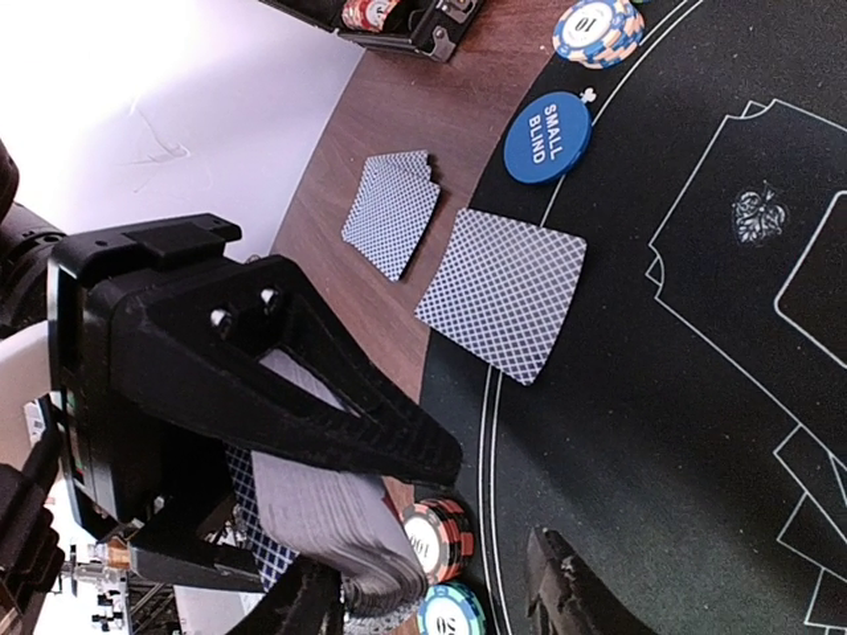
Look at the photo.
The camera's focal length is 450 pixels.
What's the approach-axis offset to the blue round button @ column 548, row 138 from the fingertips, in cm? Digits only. 14.3
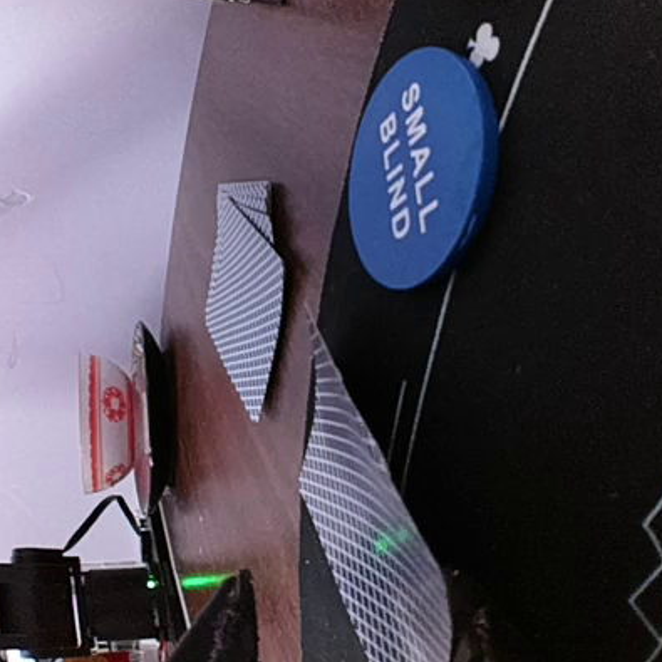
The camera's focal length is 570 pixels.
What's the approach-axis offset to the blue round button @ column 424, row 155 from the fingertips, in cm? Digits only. 4.2
